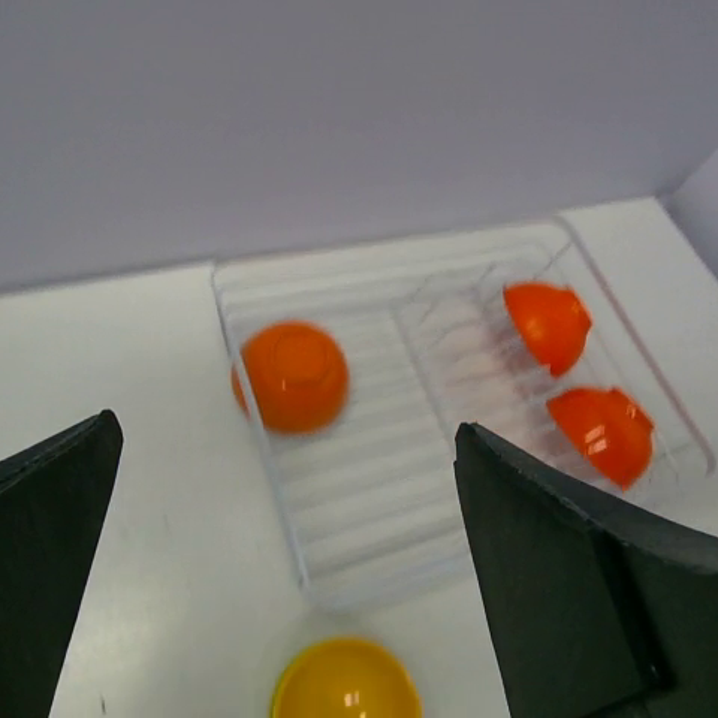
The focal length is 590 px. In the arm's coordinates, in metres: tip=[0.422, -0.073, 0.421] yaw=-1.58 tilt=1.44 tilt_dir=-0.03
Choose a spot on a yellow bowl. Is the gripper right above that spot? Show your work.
Yellow bowl: at (343, 676)
Where the gripper would land: (211, 631)
Gap right in the picture ≈ 0.103 m
Gap up in the picture ≈ -0.033 m
Picture right, in the arm's axes = (cos(yaw), sin(yaw)) = (cos(-1.58), sin(-1.58)) = (-0.009, -1.000)
Picture up, in the arm's axes = (-sin(yaw), cos(yaw)) = (1.000, -0.009)
Move = gap right × picture right + gap up × picture up = 0.103 × (-0.009, -1.000) + (-0.033) × (1.000, -0.009) = (-0.034, -0.103) m
Goal = tip + move = (0.422, -0.073) + (-0.034, -0.103) = (0.388, -0.176) m
Distance to move = √((-0.034)² + (-0.103)²) = 0.108 m
Lined up (within 0.02 m)? 0.108 ≥ 0.02, so no
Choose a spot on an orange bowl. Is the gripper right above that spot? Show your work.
Orange bowl: at (296, 367)
Where the gripper would land: (211, 631)
Gap right in the picture ≈ 0.052 m
Gap up in the picture ≈ 0.212 m
Picture right, in the arm's axes = (cos(yaw), sin(yaw)) = (cos(-1.58), sin(-1.58)) = (-0.009, -1.000)
Picture up, in the arm's axes = (-sin(yaw), cos(yaw)) = (1.000, -0.009)
Move = gap right × picture right + gap up × picture up = 0.052 × (-0.009, -1.000) + 0.212 × (1.000, -0.009) = (0.212, -0.054) m
Goal = tip + move = (0.422, -0.073) + (0.212, -0.054) = (0.634, -0.127) m
Distance to move = √(0.212² + (-0.054)²) = 0.219 m
Lined up (within 0.02 m)? 0.219 ≥ 0.02, so no
